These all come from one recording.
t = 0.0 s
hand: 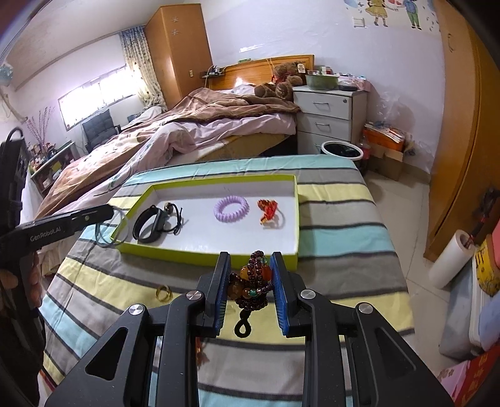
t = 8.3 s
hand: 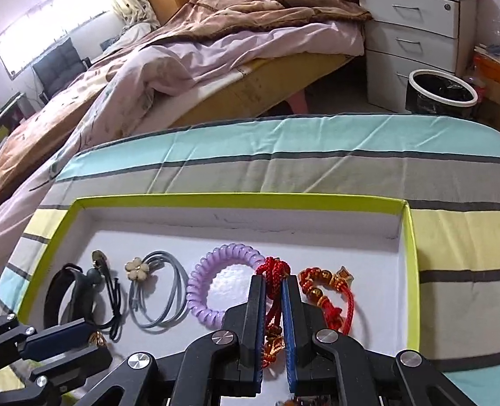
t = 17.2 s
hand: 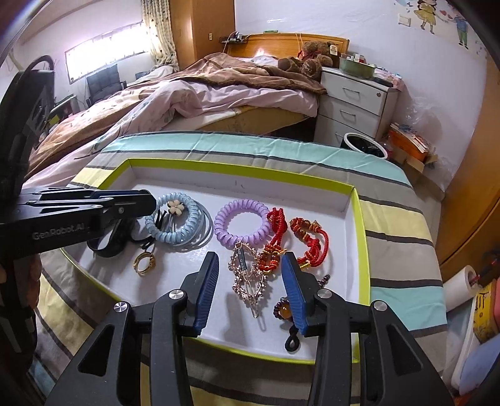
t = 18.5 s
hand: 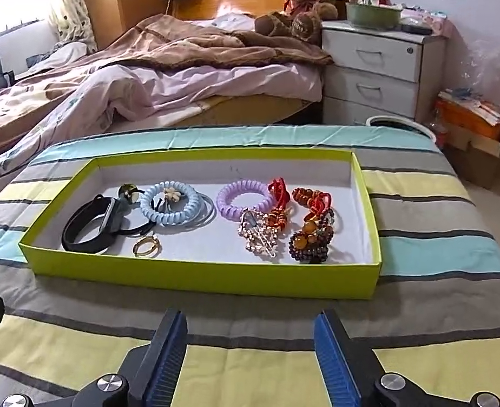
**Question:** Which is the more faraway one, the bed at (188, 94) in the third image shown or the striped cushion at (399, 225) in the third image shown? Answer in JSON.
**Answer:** {"answer": "bed"}

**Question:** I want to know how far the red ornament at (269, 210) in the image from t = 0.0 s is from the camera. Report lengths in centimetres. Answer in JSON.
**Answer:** {"answer_cm": 26.1}

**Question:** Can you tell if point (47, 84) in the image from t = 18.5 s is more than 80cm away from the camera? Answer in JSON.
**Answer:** {"answer": true}

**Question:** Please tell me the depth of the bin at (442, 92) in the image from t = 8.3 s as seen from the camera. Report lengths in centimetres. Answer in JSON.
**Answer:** {"answer_cm": 70.1}

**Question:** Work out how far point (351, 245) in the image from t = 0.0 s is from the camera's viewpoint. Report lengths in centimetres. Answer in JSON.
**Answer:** {"answer_cm": 21.2}

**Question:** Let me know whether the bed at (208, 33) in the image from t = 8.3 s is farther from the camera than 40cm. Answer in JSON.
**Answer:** {"answer": true}

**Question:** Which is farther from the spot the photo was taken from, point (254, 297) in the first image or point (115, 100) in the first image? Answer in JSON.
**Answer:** {"answer": "point (115, 100) in the first image"}

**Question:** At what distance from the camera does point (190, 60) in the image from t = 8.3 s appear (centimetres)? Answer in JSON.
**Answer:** {"answer_cm": 68.7}

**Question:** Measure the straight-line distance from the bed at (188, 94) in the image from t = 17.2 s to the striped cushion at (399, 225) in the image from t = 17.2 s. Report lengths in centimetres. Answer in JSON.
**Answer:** {"answer_cm": 74.4}

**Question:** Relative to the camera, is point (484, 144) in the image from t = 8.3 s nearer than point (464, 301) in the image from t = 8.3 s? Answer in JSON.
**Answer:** {"answer": false}

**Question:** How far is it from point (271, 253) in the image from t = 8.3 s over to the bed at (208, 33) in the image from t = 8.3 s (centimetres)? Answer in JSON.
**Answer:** {"answer_cm": 83.3}

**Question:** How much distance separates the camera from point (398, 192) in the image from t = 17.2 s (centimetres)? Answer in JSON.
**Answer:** {"answer_cm": 20.3}

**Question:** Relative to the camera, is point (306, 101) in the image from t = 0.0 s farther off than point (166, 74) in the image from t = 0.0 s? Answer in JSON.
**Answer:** {"answer": false}

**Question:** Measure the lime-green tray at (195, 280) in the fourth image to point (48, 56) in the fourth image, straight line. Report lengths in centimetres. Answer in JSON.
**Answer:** {"answer_cm": 295.0}

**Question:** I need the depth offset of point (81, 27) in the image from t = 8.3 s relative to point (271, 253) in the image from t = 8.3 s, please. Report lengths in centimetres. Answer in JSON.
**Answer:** {"answer_cm": 165.8}

